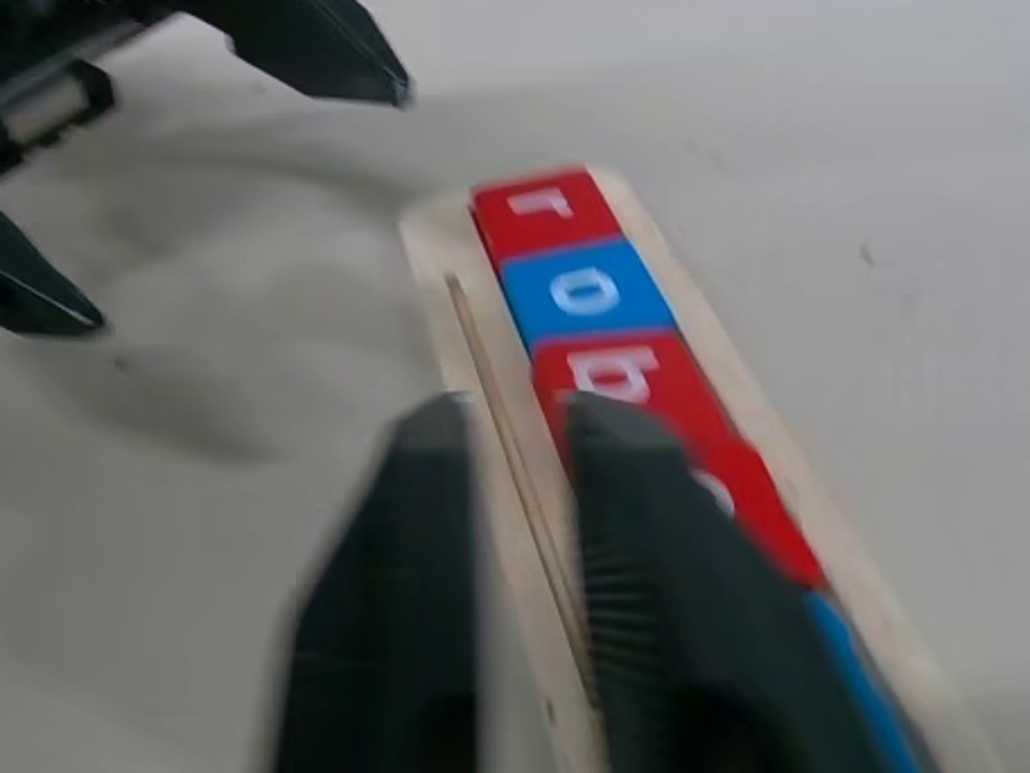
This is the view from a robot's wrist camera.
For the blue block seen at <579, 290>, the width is 32 millimetres.
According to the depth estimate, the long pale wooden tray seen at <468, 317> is 204 millimetres from the camera.
